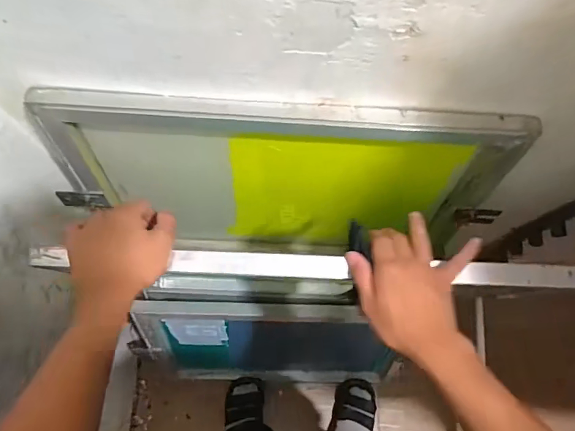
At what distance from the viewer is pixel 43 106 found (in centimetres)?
55.4

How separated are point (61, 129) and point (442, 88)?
51.5cm

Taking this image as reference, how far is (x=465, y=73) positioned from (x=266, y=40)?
0.792 feet

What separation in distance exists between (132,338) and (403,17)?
3.717 ft

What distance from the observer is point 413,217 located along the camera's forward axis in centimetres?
52.0

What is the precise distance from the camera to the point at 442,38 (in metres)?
0.46

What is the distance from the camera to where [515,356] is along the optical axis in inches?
56.97

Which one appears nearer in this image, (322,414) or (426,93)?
(426,93)

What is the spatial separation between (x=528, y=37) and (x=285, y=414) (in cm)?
117.0

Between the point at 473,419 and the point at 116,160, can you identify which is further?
the point at 116,160

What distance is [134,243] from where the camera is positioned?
1.457 ft

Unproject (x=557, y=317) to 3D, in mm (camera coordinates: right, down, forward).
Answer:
(865, 327, 1384)

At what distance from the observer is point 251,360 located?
1279mm

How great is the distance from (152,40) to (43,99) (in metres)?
0.19

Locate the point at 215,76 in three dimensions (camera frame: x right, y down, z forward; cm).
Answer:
(-8.9, -17.1, 53.0)

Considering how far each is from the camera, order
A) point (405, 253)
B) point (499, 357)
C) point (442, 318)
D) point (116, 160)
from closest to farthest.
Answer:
point (442, 318)
point (405, 253)
point (116, 160)
point (499, 357)

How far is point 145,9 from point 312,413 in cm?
119.8

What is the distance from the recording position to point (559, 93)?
52.5cm

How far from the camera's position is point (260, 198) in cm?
78.3

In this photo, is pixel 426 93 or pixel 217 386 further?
pixel 217 386

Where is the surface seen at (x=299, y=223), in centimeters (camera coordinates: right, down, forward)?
(2.4, 1.7, 87.1)

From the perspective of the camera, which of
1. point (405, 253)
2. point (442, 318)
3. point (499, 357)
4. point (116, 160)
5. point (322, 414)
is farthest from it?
point (499, 357)

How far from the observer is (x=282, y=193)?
2.535 ft
